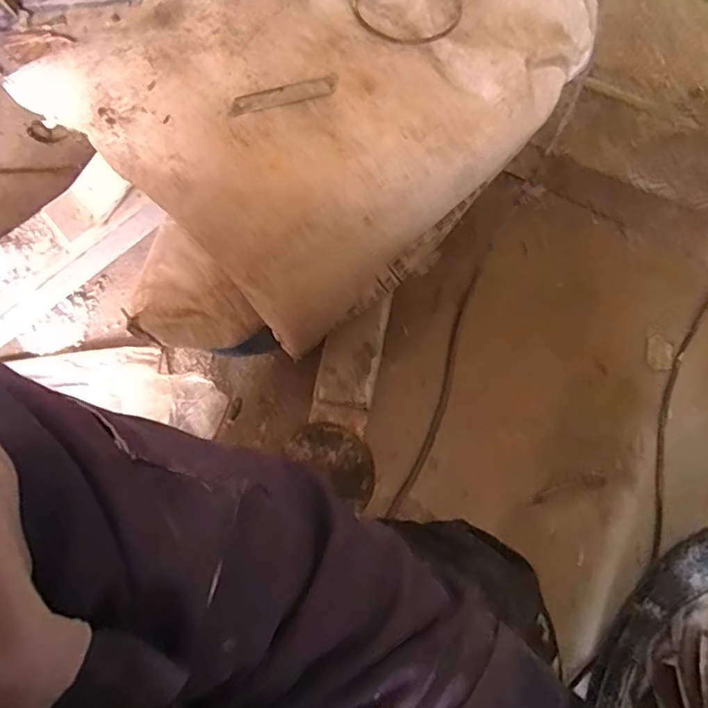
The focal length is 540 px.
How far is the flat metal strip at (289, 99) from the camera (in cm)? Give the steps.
Endpoints: (230, 108), (337, 84)
Real size ≈ 9.7 cm
Size in pixels = √((337 − 230)² + (108 − 84)²) = 110 px
Distance = focal length × real size ÷ size in pixels = 540 × 9.7 ÷ 110 = 47.6 cm
